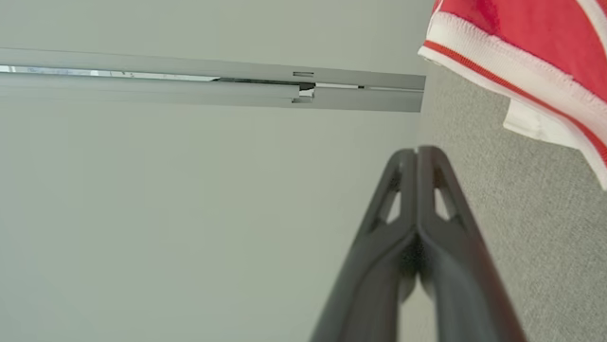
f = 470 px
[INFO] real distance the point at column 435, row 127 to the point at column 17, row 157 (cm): 76
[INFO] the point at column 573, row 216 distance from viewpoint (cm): 21
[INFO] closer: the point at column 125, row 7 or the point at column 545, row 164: point at column 545, row 164
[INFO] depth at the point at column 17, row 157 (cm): 89
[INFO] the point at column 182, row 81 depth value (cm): 81
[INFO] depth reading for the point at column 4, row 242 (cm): 99
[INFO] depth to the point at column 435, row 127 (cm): 42
